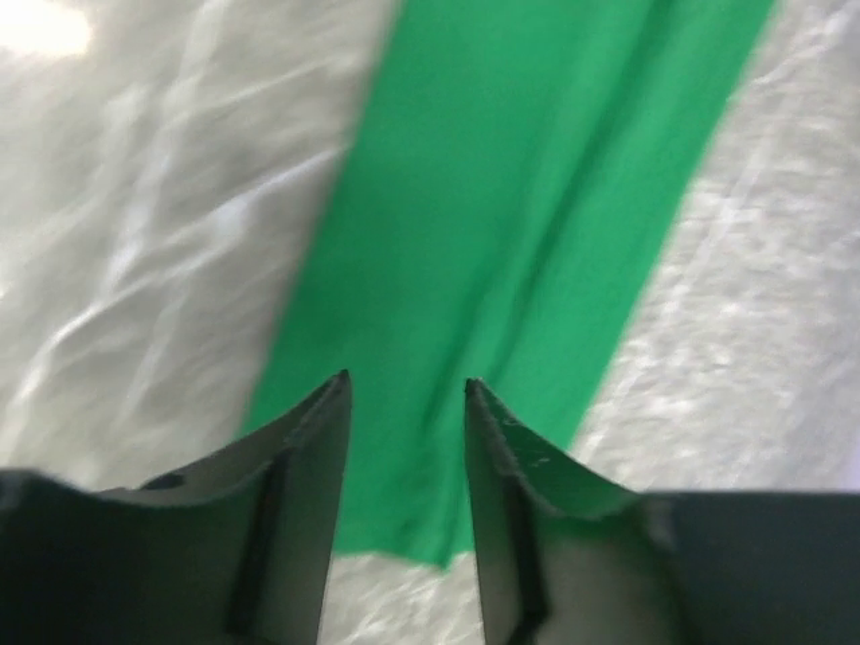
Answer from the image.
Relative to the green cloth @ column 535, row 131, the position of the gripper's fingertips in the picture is lower.
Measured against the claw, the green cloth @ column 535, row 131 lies right.
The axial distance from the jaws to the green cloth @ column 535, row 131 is 12 cm.
